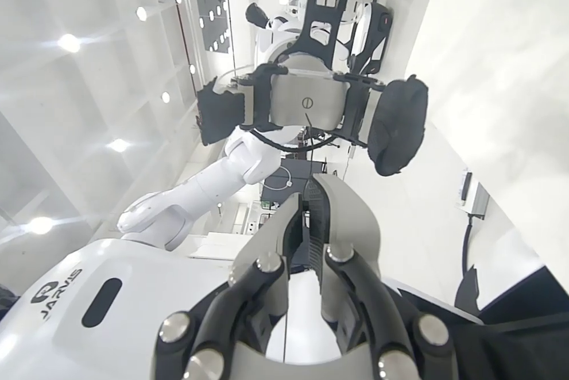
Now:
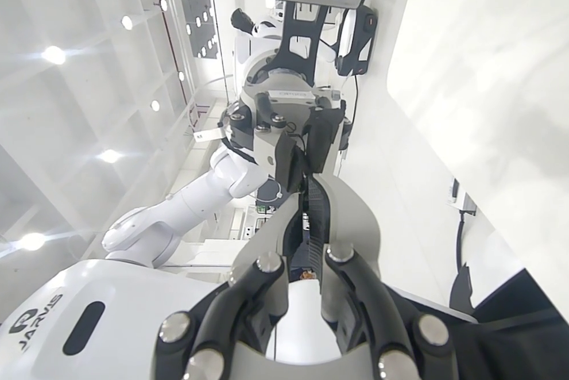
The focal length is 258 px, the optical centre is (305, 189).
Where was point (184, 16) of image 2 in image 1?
[197, 9]
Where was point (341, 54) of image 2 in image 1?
[354, 52]
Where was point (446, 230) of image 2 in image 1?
[453, 233]
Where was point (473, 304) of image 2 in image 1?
[479, 306]
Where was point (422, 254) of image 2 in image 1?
[426, 256]
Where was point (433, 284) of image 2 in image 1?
[436, 286]
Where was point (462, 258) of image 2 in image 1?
[468, 262]
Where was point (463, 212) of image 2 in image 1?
[471, 216]
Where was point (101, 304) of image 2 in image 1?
[118, 281]
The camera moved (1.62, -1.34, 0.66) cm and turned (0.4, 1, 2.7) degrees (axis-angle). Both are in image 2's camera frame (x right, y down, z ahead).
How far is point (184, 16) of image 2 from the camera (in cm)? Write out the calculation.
Match in image 1: (197, 9)
Lens distortion: small
Without the rotation = (197, 9) rotated by (-0.4, -1, -2.7) degrees = (184, 16)
Parallax in x = 184 - 184 = 0 px, too small to triangulate
Depth ≈ 643.9 cm
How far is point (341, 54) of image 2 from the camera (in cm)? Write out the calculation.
Match in image 1: (354, 52)
Lens distortion: small
Without the rotation = (354, 52) rotated by (-0.4, -1, -2.7) degrees = (343, 53)
Parallax in x = 343 - 341 = 2 px, too small to triangulate
Depth ≈ 271.9 cm
